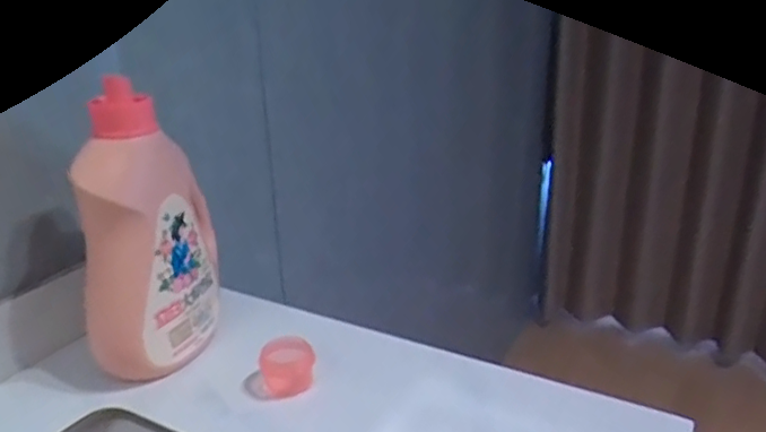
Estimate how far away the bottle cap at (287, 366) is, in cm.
48.8
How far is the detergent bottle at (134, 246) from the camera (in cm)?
50.2
